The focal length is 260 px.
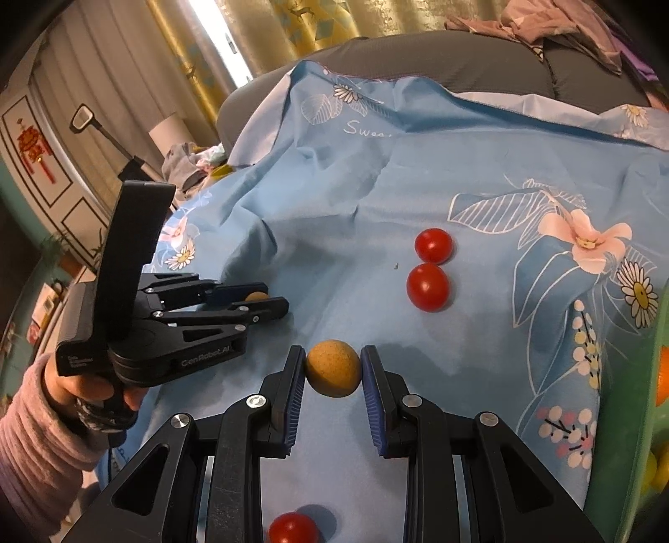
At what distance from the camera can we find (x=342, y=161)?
28.6 cm

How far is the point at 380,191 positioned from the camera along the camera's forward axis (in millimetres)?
246

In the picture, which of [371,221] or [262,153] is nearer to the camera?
[371,221]

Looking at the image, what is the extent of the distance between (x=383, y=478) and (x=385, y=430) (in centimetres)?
7.6

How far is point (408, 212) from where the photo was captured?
205 millimetres

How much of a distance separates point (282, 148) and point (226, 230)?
0.721 ft

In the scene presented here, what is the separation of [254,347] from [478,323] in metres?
0.17

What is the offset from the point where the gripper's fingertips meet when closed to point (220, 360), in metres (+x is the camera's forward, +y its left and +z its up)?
(0.003, 0.065, -0.005)

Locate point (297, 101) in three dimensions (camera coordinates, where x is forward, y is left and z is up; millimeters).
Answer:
(396, 68, 354)

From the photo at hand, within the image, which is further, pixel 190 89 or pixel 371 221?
pixel 190 89

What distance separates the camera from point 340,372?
0.345 feet

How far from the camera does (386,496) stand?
103 millimetres

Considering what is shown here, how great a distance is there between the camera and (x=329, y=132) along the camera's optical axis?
407mm

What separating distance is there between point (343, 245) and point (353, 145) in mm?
219

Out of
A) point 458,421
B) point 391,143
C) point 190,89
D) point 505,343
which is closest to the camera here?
point 458,421

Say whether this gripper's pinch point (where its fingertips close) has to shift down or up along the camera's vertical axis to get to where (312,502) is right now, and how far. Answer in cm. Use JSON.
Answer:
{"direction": "down", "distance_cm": 9.1}

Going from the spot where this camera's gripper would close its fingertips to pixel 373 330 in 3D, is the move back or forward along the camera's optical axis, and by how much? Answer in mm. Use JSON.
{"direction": "forward", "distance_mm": 48}

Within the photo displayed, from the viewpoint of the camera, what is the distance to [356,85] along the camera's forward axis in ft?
1.05

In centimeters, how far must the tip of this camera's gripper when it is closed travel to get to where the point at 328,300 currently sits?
8.2

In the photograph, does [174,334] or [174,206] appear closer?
[174,334]

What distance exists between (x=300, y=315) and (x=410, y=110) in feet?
1.21

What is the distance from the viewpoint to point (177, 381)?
0.18 m

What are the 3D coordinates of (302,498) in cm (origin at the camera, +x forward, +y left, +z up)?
(11.5, 1.8, -12.7)

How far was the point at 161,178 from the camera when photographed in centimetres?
103.2

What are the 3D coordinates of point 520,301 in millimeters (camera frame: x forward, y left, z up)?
(140, -125, -10)

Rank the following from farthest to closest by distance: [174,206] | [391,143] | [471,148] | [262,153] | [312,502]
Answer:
[174,206] > [262,153] > [391,143] > [471,148] > [312,502]
